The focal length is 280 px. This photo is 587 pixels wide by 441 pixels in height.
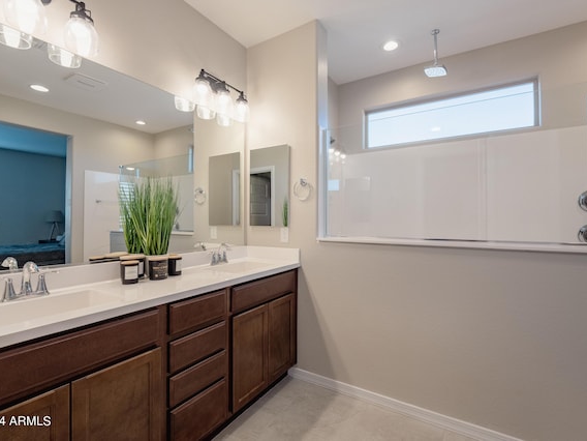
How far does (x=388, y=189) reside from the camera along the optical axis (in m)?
2.40

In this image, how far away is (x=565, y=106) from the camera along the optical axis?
1788mm

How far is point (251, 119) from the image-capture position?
2.55m

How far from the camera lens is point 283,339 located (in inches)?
82.9

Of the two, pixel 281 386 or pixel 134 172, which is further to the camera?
pixel 281 386

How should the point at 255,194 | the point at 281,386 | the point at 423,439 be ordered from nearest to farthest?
the point at 423,439
the point at 281,386
the point at 255,194

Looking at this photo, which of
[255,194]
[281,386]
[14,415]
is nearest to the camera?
[14,415]

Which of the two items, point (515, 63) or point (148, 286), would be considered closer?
point (148, 286)

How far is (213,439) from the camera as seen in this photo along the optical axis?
63.3 inches

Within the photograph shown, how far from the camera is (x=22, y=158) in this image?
1418 mm

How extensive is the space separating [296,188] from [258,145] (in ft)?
1.80

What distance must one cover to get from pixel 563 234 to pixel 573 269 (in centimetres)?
31

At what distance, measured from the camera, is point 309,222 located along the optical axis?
2.24 metres

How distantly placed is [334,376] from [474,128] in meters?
2.34

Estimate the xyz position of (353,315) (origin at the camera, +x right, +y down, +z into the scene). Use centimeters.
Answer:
(44, 68, 203)

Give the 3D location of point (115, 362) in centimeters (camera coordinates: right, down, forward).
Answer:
(-68, 55, 113)

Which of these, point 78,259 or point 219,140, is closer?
point 78,259

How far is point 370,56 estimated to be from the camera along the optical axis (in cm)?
273

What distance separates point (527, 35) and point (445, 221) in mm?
1813

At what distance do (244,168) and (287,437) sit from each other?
2.00 m

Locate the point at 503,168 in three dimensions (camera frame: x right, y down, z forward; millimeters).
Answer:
(1571, -390, 2042)

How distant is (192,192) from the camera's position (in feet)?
7.14

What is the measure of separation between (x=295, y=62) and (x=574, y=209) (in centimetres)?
216
